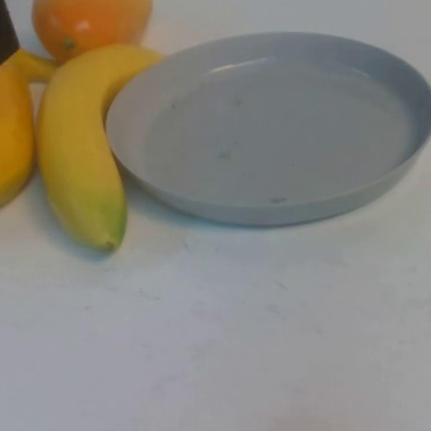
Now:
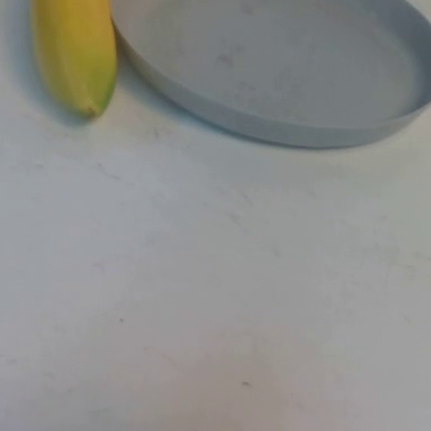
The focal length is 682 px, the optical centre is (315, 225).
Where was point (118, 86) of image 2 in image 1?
[132, 212]
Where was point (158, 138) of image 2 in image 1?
[179, 250]
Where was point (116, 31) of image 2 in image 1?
[118, 162]
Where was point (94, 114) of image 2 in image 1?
[114, 245]
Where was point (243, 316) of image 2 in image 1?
[296, 404]
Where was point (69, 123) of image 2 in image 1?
[96, 260]
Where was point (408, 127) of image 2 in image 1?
[414, 169]
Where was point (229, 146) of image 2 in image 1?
[246, 238]
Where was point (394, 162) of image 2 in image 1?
[407, 207]
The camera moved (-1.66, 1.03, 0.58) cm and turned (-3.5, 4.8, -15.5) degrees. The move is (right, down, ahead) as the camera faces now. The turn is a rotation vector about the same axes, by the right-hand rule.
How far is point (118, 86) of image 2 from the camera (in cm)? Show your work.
Match in image 1: (132, 212)
Lens distortion: small
Corrected for the turn = (132, 212) rotated by (3.5, -4.8, 15.5) degrees = (85, 112)
Parallax in x = 85 - 118 = -33 px
Pixels from centre = 85 - 315 = -230 px
Depth = (focal length · move right - pixels from centre · move ahead) / parallax = (682 · (-1.66) - (-230) · 0.58) / (-33) = (-1132.12 - (-133.4)) / (-33) = -998.72 / (-33) = 30.3 cm
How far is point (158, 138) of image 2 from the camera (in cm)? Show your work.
Match in image 1: (179, 250)
Lens distortion: small
Corrected for the turn = (179, 250) rotated by (3.5, -4.8, 15.5) degrees = (123, 163)
Parallax in x = 123 - 158 = -35 px
Pixels from centre = 123 - 315 = -192 px
Depth = (focal length · move right - pixels from centre · move ahead) / parallax = (682 · (-1.66) - (-192) · 0.58) / (-35) = (-1132.12 - (-111.36)) / (-35) = -1020.76 / (-35) = 29.2 cm
